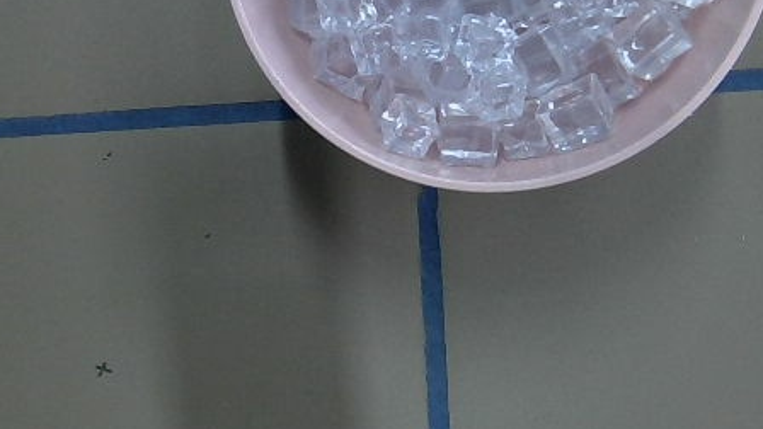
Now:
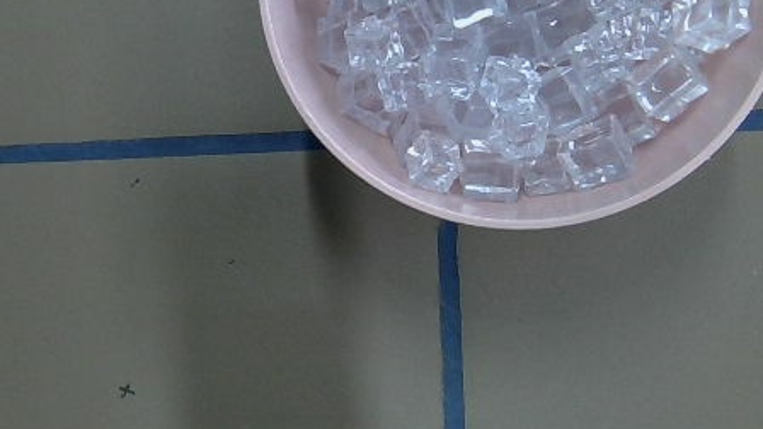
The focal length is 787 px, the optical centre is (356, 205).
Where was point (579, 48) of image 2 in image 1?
[558, 5]
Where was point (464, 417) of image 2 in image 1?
[447, 390]
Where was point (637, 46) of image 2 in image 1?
[618, 2]
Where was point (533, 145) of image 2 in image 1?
[512, 107]
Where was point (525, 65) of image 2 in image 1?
[502, 23]
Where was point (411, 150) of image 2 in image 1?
[385, 114]
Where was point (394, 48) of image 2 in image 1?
[367, 10]
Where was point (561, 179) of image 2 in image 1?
[540, 142]
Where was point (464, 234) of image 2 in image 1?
[444, 201]
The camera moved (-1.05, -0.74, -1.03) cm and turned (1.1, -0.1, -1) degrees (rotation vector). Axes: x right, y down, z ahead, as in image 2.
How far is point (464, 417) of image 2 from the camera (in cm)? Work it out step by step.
Match in image 1: (447, 390)
Lens distortion: small
Corrected for the turn = (447, 390) rotated by (-1.1, 0.1, 1) degrees = (445, 408)
Parallax in x = 445 - 464 = -19 px
Pixels from centre = 445 - 356 = 89 px
Depth = (focal length * move right - pixels from centre * move ahead) / parallax = (787 * (-1.05) - 89 * (-1.03)) / (-19) = (-826.35 - (-91.67)) / (-19) = -734.68 / (-19) = 38.7 cm
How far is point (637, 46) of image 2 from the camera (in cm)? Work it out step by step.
Match in image 1: (618, 2)
Lens distortion: small
Corrected for the turn = (618, 2) rotated by (-1.1, 0.1, 1) degrees = (622, 23)
Parallax in y = 23 - 46 = -23 px
Pixels from centre = 23 - 205 = -182 px
Depth = (focal length * move down - pixels from centre * move ahead) / parallax = (787 * (-0.74) - (-182) * (-1.03)) / (-23) = (-582.38 - 187.46) / (-23) = -769.84 / (-23) = 33.5 cm
